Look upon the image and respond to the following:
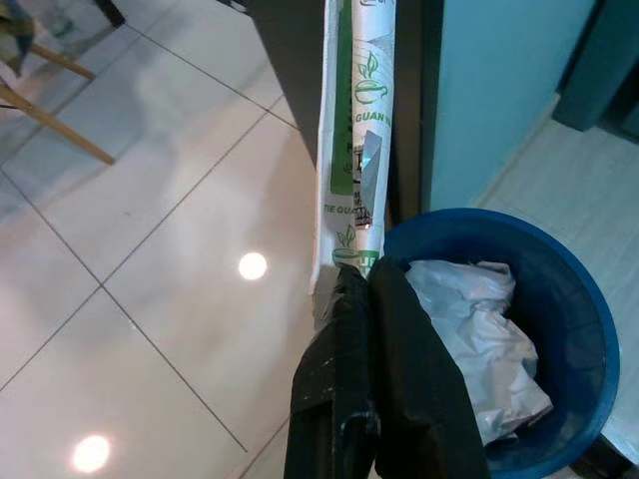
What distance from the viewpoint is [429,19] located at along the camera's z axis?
0.855ft

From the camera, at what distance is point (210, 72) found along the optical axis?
3.532 feet

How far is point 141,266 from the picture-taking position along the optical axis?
2.927 ft

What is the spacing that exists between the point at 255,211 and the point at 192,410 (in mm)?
416

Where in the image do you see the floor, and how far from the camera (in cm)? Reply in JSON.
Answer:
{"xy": [149, 300], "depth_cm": 86.0}

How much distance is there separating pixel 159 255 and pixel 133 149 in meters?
0.318

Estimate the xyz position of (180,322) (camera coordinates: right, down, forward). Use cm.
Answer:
(-29.5, 17.2, 83.0)

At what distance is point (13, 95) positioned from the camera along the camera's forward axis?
0.856 metres

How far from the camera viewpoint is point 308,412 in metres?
0.065

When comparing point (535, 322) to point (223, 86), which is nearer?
point (535, 322)

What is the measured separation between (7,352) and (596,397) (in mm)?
1067

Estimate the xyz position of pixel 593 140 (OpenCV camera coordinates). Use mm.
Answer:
(528, -194, 795)

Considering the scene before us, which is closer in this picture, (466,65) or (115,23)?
(466,65)

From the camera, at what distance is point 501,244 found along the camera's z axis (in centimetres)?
50.7

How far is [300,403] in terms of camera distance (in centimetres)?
6.8

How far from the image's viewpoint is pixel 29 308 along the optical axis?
90.5cm

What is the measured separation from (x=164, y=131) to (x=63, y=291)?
1.469 ft

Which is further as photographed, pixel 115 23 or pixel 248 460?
pixel 115 23
